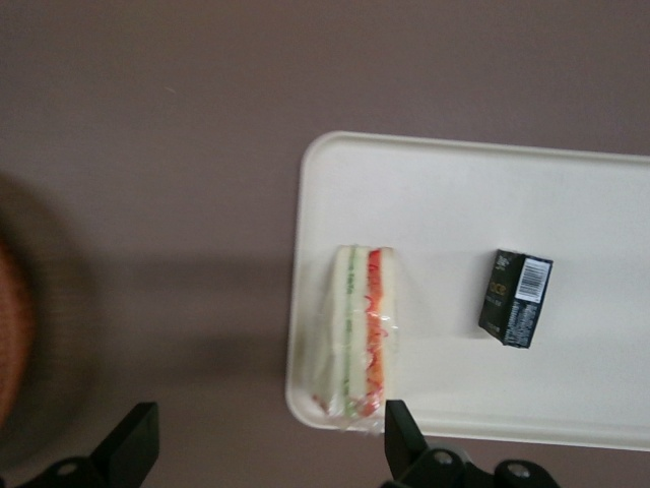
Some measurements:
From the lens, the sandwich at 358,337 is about 31.9 cm away.
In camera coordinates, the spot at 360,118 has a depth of 34.9 cm.
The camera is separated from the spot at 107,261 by 35.8 cm.
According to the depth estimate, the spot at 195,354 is 36.6 cm from the camera.
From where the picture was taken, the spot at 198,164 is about 35.2 cm away.
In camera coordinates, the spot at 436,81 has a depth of 34.7 cm.
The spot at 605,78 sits 34.6 cm from the camera.
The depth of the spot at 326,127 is 35.0 cm.
